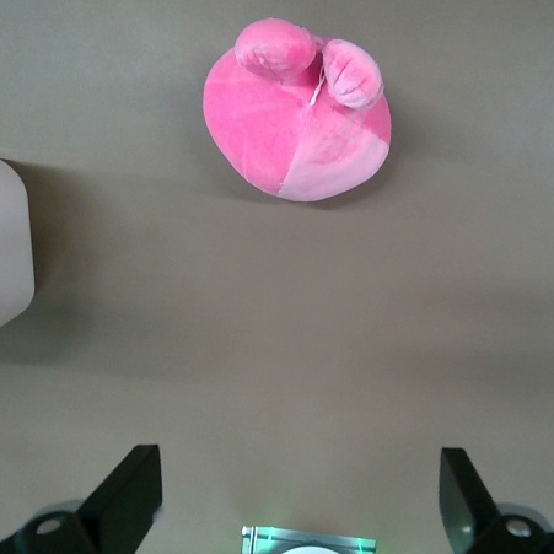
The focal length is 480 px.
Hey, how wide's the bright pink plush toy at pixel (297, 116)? That'd be about 18.2 centimetres.
